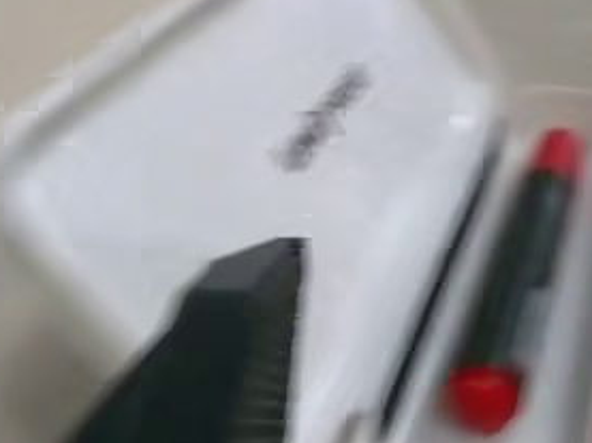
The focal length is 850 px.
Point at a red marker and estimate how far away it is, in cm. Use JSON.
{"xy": [496, 352], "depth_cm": 20.6}
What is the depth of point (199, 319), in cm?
7.7
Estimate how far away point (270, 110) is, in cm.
22.0
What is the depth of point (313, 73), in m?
0.239
